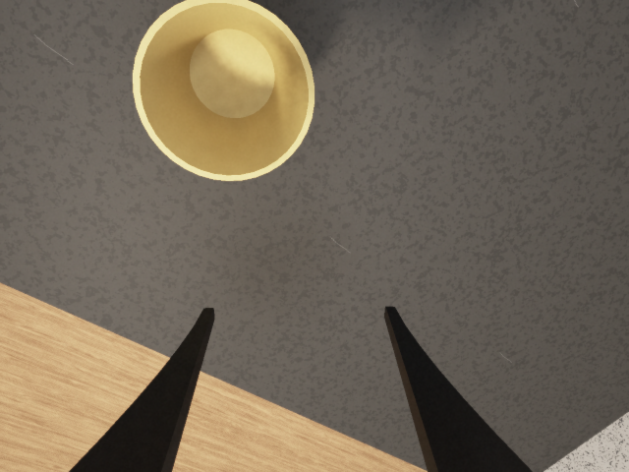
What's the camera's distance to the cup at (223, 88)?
26.5 cm

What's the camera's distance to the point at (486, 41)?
27.8 cm

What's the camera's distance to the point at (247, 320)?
35.9 cm

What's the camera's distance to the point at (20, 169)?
27.6 cm

